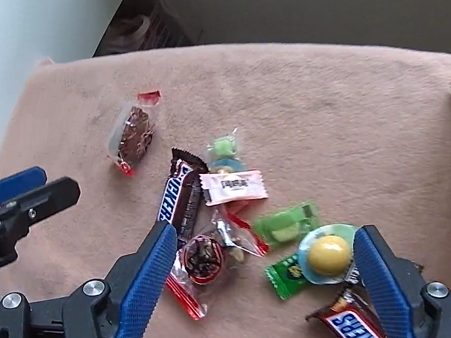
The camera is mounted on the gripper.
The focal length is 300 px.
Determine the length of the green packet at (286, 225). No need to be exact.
0.04m.
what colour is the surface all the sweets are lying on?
it's a pinkish beige.
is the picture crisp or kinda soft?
a bit soft and grainy
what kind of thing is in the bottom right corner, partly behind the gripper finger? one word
chocolate
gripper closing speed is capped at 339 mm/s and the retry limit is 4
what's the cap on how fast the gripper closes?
339 mm/s
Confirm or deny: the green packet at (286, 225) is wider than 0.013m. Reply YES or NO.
YES.
